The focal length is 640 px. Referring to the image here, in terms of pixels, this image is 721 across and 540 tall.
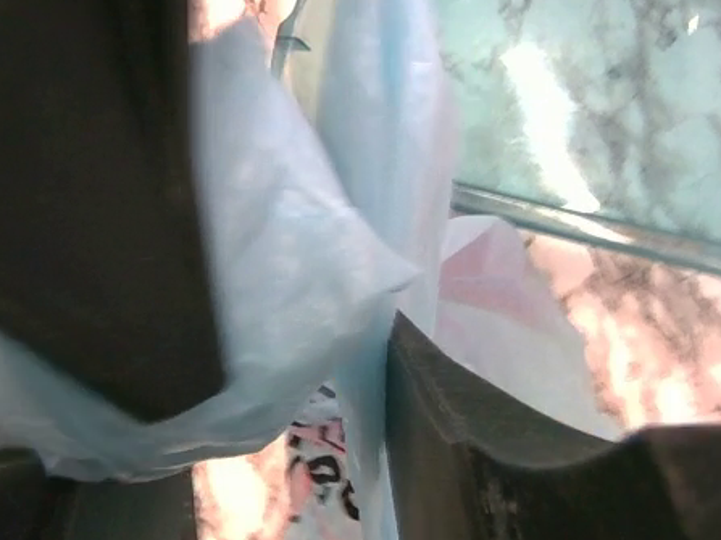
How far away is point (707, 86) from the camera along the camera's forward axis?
0.373m

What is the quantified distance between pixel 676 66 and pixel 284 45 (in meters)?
0.234

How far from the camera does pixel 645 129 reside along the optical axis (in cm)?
37.8

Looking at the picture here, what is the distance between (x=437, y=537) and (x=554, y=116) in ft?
1.180

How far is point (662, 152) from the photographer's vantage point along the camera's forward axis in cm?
37.3

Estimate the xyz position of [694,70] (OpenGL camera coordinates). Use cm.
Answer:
(19.5, 11.7, -37.7)

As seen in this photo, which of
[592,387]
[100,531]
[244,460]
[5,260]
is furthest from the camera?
[244,460]

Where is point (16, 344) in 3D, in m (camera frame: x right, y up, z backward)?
(-0.034, -0.007, -0.061)

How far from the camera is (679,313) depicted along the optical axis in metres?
0.352

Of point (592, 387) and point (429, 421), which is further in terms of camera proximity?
point (592, 387)

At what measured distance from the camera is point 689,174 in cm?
36.5

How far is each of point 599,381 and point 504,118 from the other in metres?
0.169

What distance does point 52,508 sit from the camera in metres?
0.061

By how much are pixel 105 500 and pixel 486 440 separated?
4.6 centimetres

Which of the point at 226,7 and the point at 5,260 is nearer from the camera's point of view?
the point at 5,260

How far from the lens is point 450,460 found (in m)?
0.071

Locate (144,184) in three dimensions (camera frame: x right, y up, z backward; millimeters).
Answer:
(-22, 9, -63)

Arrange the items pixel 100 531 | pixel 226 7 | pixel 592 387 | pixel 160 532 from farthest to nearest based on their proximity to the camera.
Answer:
pixel 226 7, pixel 592 387, pixel 160 532, pixel 100 531

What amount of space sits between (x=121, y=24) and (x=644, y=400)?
34.9 centimetres

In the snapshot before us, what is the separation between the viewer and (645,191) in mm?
371

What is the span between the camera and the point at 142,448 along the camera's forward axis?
83 millimetres

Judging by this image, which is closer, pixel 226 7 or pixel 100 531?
pixel 100 531

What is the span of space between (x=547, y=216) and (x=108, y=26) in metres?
0.352
